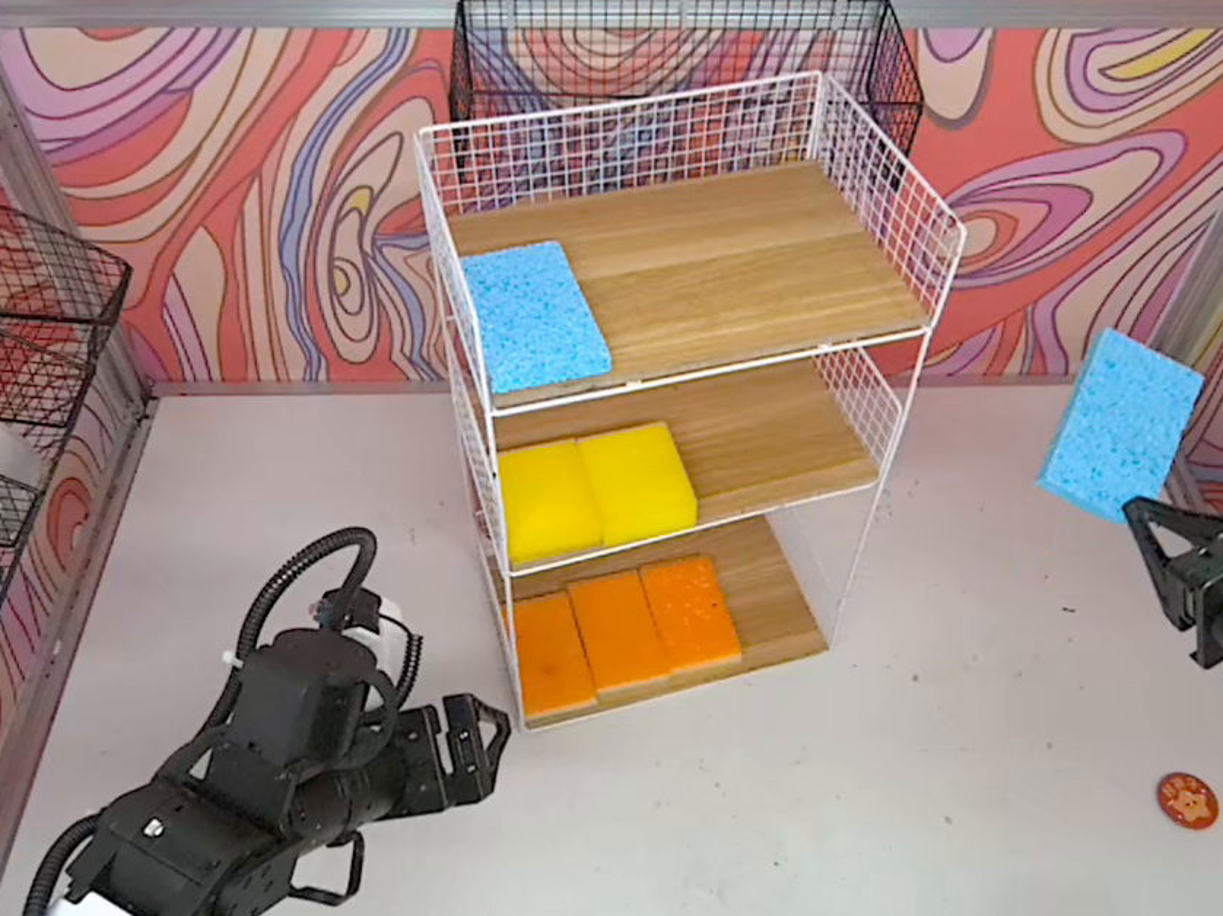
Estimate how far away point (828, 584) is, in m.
1.07
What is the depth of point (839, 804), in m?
0.92
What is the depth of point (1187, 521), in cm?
69.1
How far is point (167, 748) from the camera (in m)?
0.56
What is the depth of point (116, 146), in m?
1.03
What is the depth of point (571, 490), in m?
0.79
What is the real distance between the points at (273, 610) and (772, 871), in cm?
51.8
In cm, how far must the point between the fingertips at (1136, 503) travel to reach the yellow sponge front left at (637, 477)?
34.3
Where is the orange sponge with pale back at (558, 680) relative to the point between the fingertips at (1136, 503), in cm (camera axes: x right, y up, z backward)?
-40.0, -16.2, -23.8
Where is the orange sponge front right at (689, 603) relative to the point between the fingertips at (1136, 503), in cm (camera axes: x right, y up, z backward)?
-27.8, -9.8, -28.7
